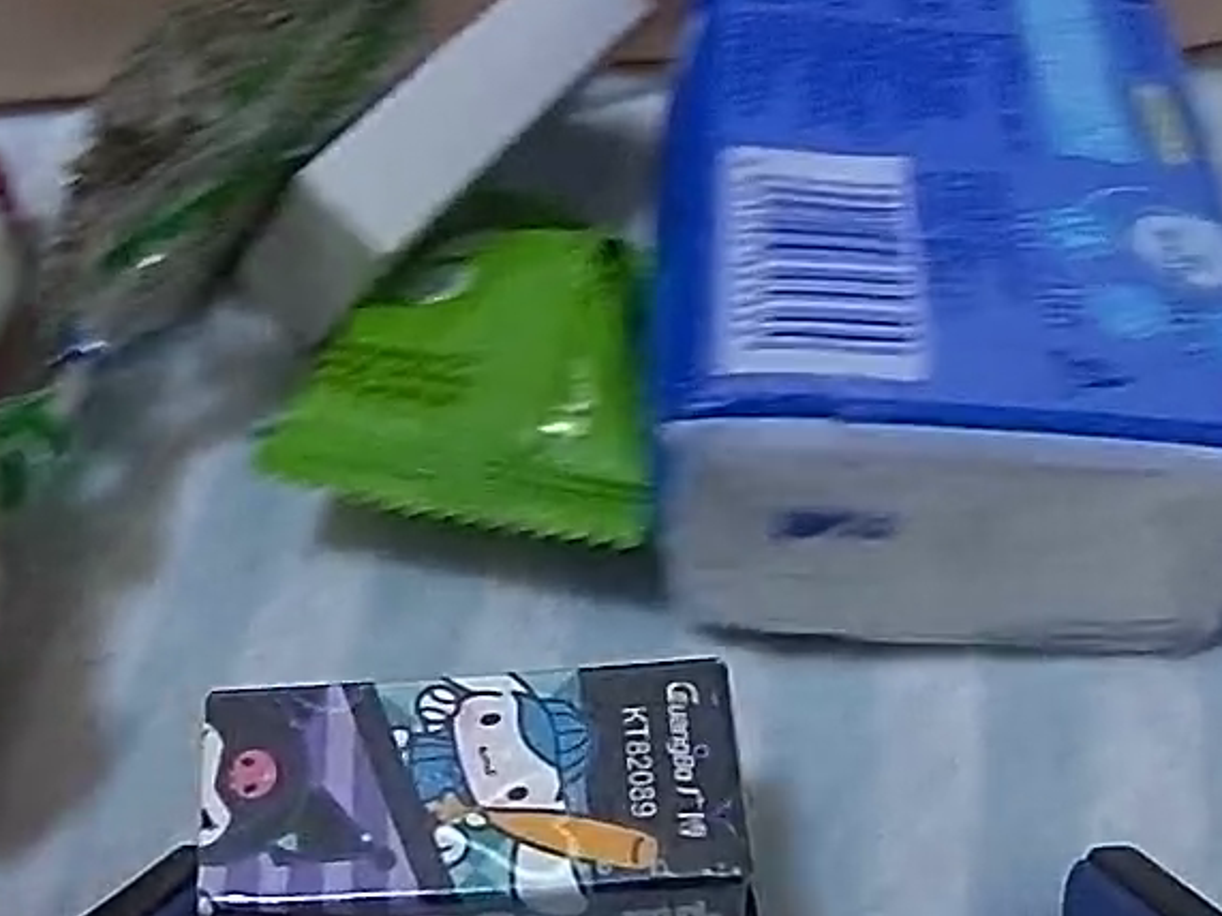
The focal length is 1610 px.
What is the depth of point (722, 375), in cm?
15.7
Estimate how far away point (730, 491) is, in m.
0.162
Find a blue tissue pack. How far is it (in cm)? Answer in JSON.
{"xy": [946, 313], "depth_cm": 16.2}
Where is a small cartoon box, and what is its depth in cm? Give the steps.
Pixel: (476, 848)
Edge pixels: (200, 862), (744, 825)
Span in the image = sqrt((744 - 200)^2 + (862 - 825)^2) = 545 px
Real span: about 4.4 cm
Distance = focal length * real span / span in the image = 1610 * 4.4 / 545 = 13.0 cm
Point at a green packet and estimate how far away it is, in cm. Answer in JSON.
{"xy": [476, 394], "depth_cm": 18.7}
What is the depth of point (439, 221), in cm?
20.4
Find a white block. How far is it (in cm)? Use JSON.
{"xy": [459, 133], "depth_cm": 19.6}
